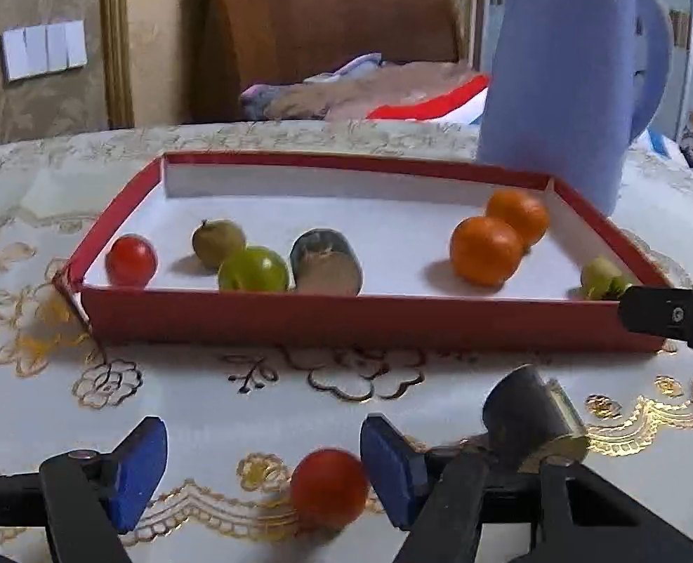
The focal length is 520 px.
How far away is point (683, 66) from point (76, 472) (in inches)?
152.38

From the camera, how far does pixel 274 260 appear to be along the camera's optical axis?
0.841ft

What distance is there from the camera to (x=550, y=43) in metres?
0.40

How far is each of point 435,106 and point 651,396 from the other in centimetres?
126.3

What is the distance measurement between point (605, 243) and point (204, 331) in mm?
277

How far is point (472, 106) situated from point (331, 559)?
5.276 ft

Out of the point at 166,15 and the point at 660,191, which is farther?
the point at 166,15

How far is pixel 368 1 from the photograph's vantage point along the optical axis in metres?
1.69

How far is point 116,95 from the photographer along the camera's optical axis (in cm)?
96.0

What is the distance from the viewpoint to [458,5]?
8.804 feet

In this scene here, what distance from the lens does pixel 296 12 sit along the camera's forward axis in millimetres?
1337

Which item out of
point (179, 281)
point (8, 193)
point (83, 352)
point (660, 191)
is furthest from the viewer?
point (660, 191)

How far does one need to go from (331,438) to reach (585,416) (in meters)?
0.12

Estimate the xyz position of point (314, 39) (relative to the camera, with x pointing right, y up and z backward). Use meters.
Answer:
(-0.075, 0.705, -1.422)

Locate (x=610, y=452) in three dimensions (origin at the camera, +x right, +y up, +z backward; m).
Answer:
(0.118, -0.072, -0.202)

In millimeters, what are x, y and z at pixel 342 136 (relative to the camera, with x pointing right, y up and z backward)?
(-2, 166, -592)

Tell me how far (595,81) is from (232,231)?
1.117 feet

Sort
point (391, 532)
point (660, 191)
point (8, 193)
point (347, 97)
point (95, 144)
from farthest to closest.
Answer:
point (347, 97) → point (660, 191) → point (95, 144) → point (8, 193) → point (391, 532)

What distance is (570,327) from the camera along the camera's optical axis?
0.819 ft

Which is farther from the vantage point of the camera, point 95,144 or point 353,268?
point 95,144

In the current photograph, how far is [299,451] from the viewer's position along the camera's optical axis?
0.19 meters

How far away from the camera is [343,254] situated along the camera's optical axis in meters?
0.26

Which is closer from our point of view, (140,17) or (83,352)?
(83,352)
